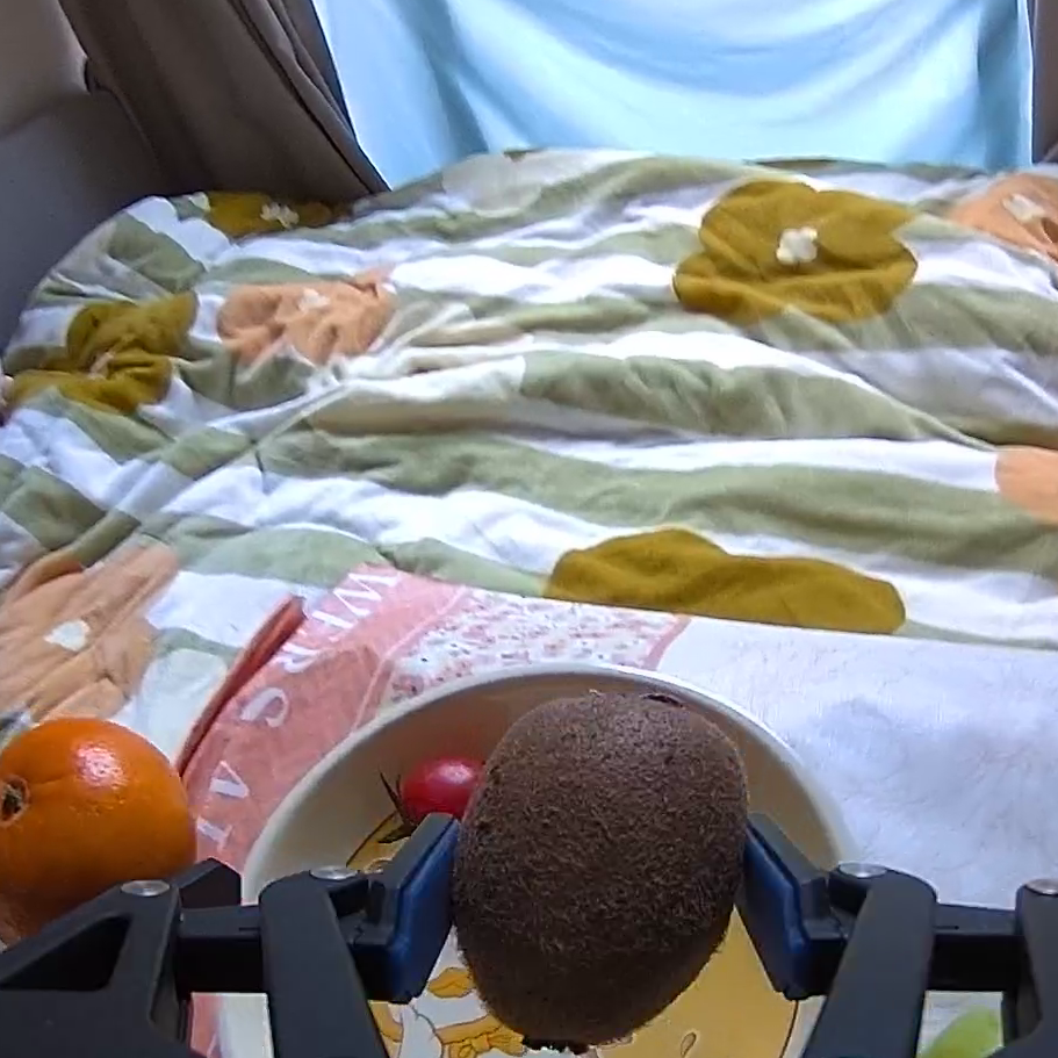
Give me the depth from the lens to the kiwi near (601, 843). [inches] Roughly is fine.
~5in

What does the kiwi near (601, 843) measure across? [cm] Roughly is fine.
~4cm

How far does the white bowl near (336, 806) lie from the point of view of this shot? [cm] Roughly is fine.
~29cm

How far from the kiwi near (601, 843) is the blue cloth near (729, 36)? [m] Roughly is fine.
~1.41m

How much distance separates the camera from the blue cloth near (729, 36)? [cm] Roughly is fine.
~112cm

